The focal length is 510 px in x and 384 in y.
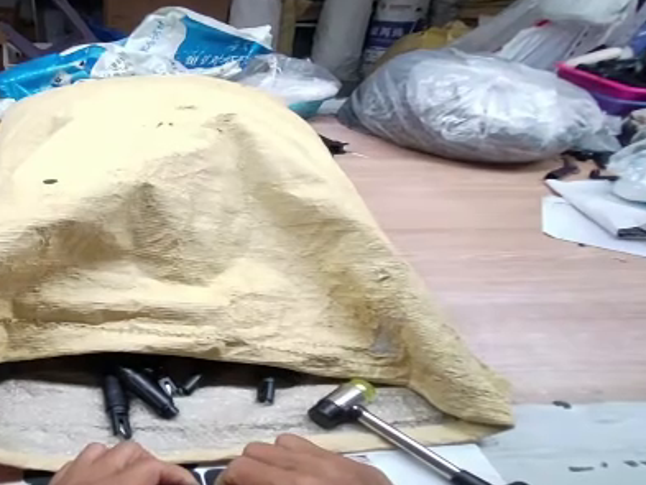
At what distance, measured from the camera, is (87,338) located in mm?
368

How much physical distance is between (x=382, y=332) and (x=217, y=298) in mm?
149

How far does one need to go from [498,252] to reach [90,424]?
1.963 ft

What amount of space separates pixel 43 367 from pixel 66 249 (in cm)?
13.6

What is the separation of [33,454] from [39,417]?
0.141 feet

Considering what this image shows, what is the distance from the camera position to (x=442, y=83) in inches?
39.38

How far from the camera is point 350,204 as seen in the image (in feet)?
1.619

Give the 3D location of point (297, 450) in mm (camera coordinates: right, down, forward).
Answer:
(-16, 176, 331)

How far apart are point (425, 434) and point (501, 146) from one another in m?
0.738

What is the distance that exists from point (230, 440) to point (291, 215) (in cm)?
26.3

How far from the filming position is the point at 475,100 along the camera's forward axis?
1009 mm

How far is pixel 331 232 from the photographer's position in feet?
1.608

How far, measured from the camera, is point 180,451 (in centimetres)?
35.2

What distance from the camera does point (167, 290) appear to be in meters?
0.414

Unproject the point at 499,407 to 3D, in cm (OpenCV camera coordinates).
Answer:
(12.3, 16.5, 44.2)

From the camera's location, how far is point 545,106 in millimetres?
1008

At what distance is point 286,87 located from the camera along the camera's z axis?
3.509 ft

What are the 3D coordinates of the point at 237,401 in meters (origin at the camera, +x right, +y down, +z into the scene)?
(-0.066, 0.170, 0.407)
